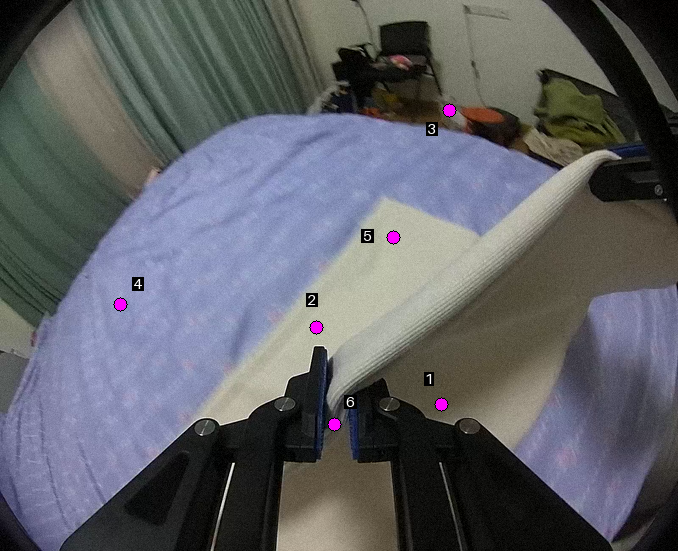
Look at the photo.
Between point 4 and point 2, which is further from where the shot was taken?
The more distant is point 4.

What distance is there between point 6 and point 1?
Somewhere around 12.0 cm.

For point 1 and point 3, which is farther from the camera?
Point 3 is the farther one.

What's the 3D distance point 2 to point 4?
Best guess: 46.6 cm.

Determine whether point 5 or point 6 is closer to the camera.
Point 6 is closest.

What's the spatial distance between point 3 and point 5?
Straight line: 161.7 cm.

